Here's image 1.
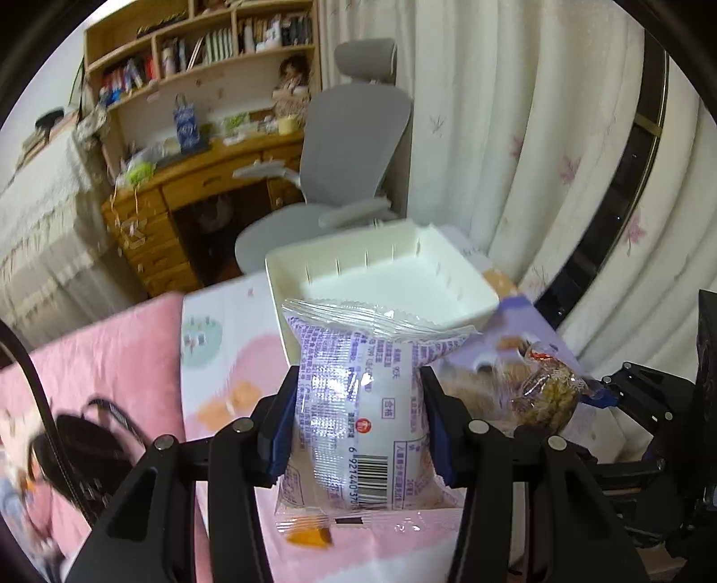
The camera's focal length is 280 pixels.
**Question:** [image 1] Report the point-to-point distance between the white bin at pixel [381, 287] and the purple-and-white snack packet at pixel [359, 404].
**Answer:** ~44.1 centimeters

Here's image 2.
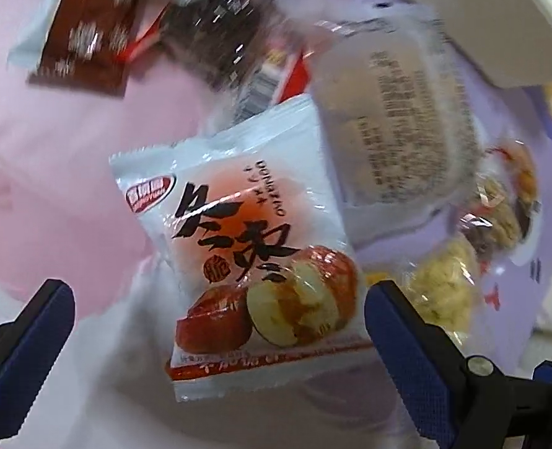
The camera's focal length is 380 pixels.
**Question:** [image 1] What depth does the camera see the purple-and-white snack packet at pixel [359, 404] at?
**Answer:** ~9.0 centimeters

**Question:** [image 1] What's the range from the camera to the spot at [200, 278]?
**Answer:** ~137.8 centimeters

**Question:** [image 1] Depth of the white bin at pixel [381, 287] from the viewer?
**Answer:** ~52.3 centimeters

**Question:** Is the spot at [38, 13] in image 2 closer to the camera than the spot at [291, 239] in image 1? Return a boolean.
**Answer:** True

